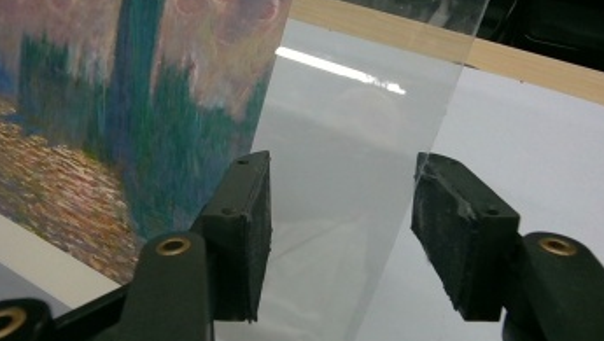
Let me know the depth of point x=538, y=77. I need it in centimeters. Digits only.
38.6

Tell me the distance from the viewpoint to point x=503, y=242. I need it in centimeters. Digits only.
7.2

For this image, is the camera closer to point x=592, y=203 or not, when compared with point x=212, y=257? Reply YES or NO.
NO

